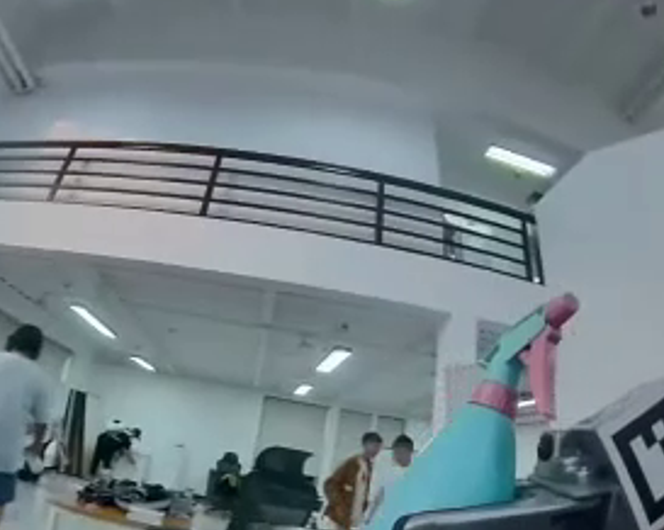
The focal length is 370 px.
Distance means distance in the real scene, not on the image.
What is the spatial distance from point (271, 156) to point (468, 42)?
3059mm

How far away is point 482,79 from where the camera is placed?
13.745 feet

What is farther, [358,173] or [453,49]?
[453,49]

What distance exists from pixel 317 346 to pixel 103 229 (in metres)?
2.670

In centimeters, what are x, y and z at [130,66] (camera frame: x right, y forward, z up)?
(-200.1, 347.5, 224.1)

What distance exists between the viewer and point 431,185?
11.281 ft

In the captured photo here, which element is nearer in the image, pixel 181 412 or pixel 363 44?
pixel 363 44

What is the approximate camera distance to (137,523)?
1612 millimetres

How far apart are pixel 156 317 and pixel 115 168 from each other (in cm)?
183.2

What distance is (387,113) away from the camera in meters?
3.973

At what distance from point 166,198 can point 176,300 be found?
1.136 m

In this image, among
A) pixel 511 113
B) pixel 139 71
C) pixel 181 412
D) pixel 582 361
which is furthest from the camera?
pixel 181 412

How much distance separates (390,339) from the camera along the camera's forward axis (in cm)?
392.6

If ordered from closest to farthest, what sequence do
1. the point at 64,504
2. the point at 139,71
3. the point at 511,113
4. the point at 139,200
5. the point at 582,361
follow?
the point at 64,504 → the point at 582,361 → the point at 139,200 → the point at 139,71 → the point at 511,113

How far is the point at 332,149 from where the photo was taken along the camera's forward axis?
3.542 metres

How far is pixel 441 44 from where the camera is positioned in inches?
167.84

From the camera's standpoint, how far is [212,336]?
14.353ft

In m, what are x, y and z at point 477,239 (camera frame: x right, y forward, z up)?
(1.356, 3.524, 0.262)

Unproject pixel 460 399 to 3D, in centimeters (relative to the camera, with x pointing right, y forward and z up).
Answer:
(72.3, 192.3, -69.8)

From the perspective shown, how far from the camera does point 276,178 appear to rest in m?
3.152

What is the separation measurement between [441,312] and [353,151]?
5.684 feet

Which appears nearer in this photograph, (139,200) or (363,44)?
(139,200)

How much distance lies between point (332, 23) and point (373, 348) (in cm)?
375.6
